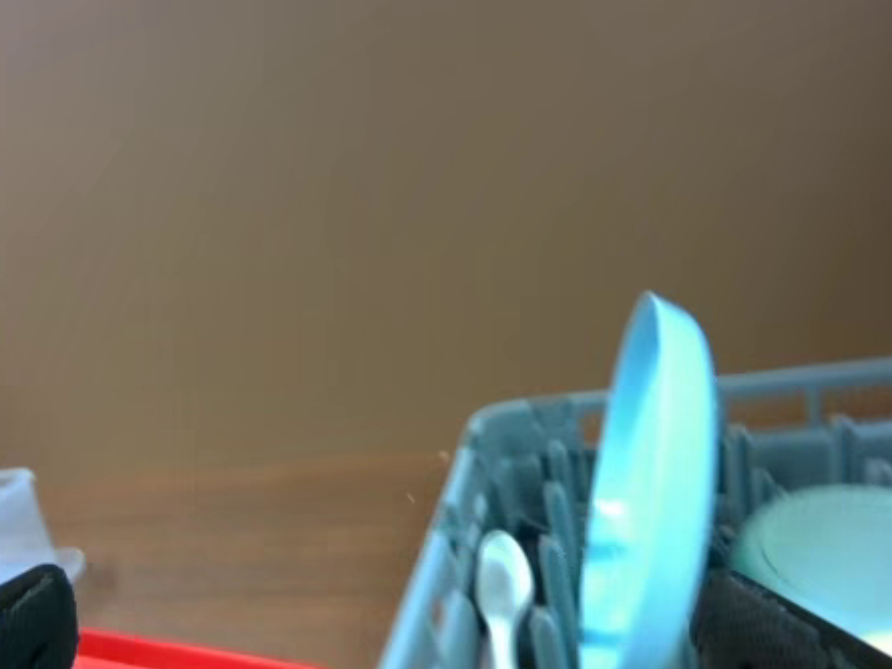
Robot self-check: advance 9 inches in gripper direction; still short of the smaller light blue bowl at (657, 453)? nope
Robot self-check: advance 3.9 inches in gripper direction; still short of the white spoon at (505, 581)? yep
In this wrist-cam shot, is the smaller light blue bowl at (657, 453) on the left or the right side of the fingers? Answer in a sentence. In this image, the smaller light blue bowl at (657, 453) sits on the gripper's right.
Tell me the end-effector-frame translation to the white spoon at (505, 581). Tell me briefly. Move 6.5 centimeters right, 19.2 centimeters down and 20.8 centimeters forward.
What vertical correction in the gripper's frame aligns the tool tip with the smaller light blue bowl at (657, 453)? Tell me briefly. It's 5.3 centimeters down in the gripper's frame.
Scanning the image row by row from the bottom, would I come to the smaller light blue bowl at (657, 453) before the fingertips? Nope.
